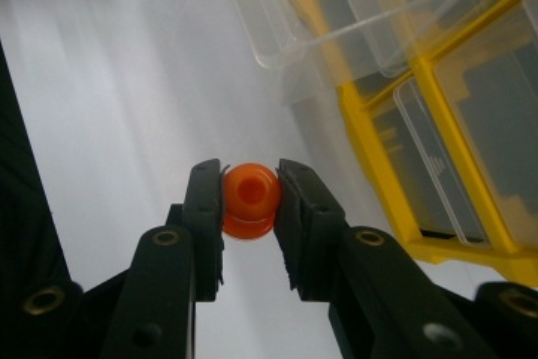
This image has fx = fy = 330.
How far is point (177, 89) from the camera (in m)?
0.317
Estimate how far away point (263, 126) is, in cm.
31.4
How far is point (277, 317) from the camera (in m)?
0.300
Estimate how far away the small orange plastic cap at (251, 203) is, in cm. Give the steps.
Actual size ≈ 2.4 cm
Opposite edges: (251, 163), (251, 238)
Size in pixels = 238 − 163 = 75 px
Distance from the camera = focal length × actual size / size in pixels = 330 × 2.4 / 75 = 10.6 cm
